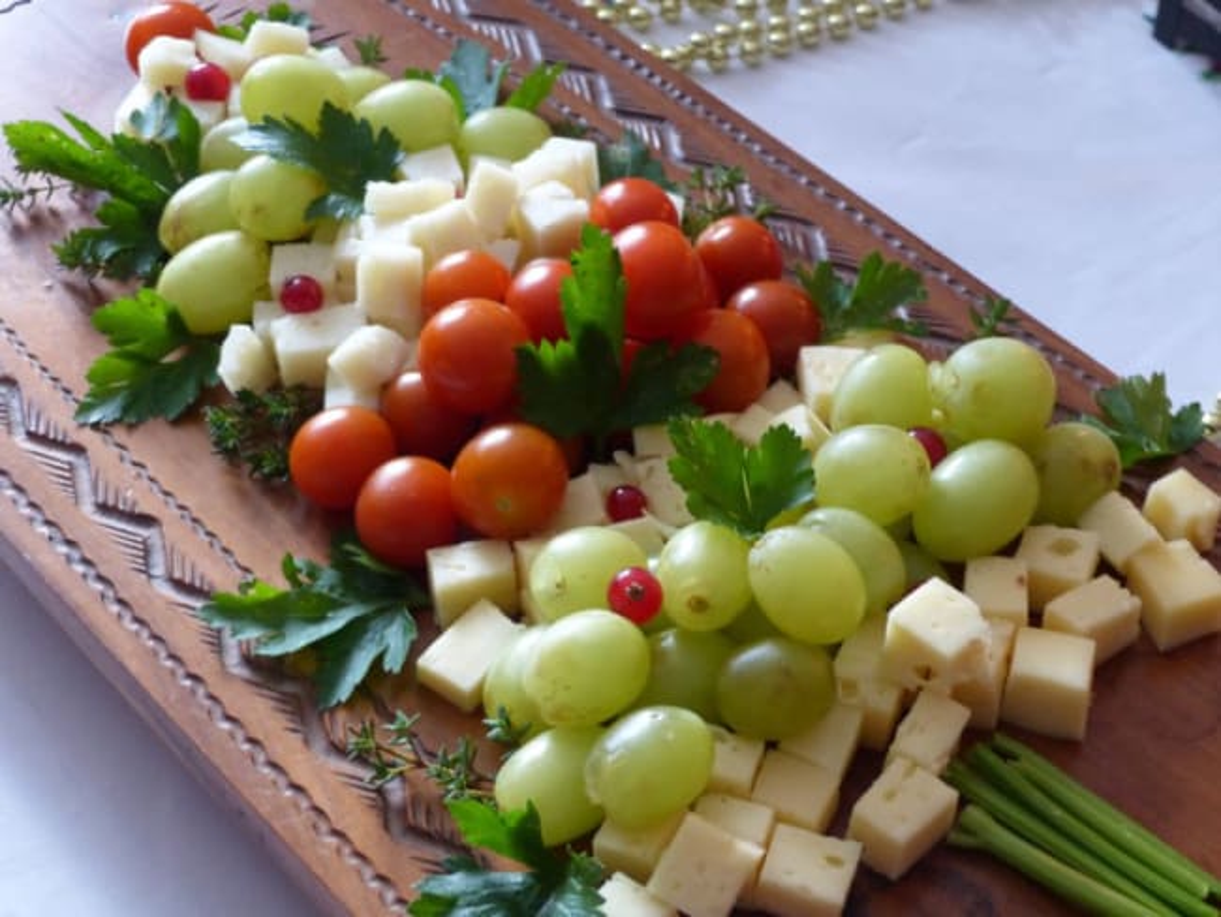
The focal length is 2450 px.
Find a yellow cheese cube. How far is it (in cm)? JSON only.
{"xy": [1049, 683], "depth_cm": 47.0}
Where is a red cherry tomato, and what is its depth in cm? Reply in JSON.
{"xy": [658, 279], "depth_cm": 52.2}
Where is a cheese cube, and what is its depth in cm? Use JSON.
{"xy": [902, 818], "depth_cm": 45.3}
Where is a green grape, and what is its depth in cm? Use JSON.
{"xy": [649, 765], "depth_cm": 44.7}
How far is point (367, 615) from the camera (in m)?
0.499
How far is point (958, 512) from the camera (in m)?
0.493
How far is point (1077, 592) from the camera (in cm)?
49.0
